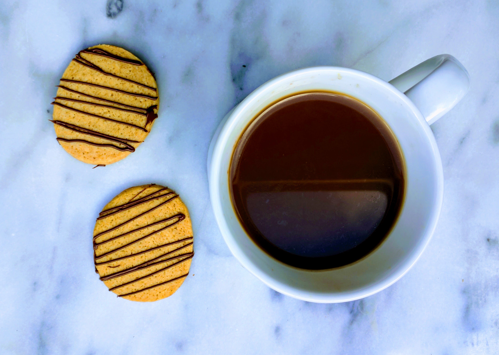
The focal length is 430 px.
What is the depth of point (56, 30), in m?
0.20
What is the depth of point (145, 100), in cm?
19.8
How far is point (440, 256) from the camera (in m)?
0.21
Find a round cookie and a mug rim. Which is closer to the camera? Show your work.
Round cookie: at (105, 104), depth ≈ 20.0 cm
Mug rim: at (221, 217), depth ≈ 14.9 cm
Depths: 14.9 < 20.0
Closer to the camera: mug rim
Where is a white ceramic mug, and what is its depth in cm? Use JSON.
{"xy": [419, 158], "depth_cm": 15.4}
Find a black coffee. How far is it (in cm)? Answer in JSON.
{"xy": [318, 180], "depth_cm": 17.1}
